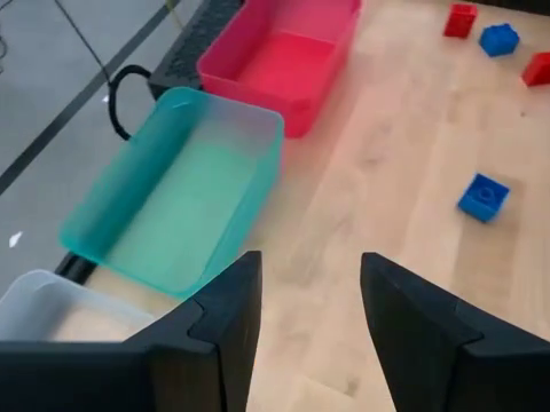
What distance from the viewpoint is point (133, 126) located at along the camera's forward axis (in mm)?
1450

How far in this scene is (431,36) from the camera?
476mm

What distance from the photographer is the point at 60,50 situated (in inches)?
71.32

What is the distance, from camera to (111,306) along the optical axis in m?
0.32

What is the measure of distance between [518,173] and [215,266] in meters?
0.31

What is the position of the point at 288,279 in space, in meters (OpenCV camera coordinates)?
(0.012, 0.065, 0.327)

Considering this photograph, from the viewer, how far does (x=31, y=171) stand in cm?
145.7

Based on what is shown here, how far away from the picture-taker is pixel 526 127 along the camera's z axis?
15.48 inches

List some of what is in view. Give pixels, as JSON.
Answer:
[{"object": "clear bin", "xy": [34, 309]}]

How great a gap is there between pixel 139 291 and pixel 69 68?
1.80 meters

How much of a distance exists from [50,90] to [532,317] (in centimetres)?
194.2

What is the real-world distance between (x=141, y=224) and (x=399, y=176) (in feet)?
0.85

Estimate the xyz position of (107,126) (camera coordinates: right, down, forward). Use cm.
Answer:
(-69.6, -33.0, 154.0)

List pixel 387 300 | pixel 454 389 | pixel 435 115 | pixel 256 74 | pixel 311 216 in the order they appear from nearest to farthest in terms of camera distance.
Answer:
pixel 454 389, pixel 387 300, pixel 311 216, pixel 435 115, pixel 256 74

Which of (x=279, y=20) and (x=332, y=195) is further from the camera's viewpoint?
(x=279, y=20)

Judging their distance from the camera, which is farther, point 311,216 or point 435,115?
point 435,115

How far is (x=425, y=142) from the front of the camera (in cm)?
39.2

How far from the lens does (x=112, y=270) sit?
0.34 metres
